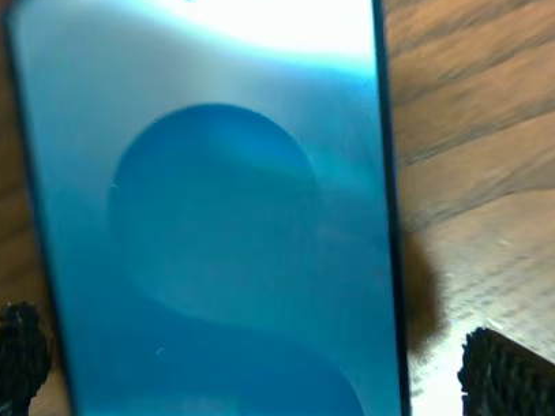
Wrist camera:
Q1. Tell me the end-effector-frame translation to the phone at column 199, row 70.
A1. 10 mm left; 55 mm up; 21 mm forward

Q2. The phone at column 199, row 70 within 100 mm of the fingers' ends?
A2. yep

